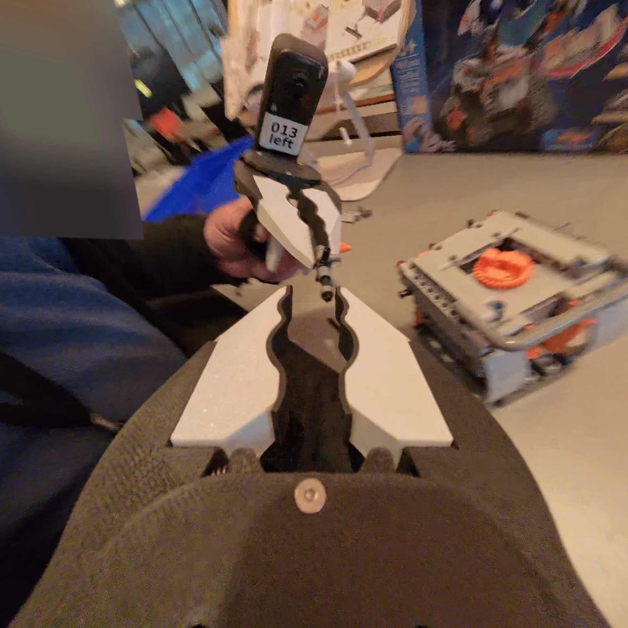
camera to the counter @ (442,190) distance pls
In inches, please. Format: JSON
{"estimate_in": 15.7}

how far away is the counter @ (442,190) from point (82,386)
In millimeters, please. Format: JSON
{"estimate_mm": 481}

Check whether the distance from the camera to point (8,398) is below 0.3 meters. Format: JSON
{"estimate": true}

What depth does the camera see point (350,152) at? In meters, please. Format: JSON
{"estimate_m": 0.602}

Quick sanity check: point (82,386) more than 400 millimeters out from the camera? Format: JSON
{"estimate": false}

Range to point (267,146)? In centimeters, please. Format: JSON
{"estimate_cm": 24.9}

